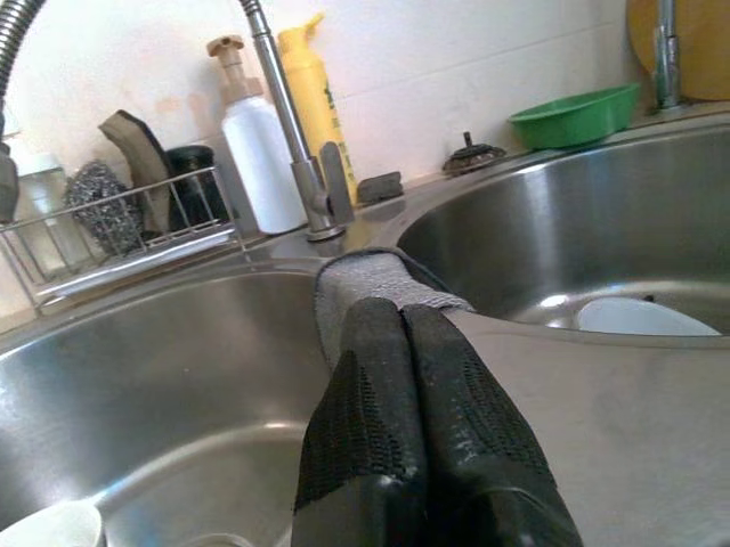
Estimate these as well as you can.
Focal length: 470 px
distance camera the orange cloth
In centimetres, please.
Not in frame.
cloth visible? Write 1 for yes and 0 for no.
1
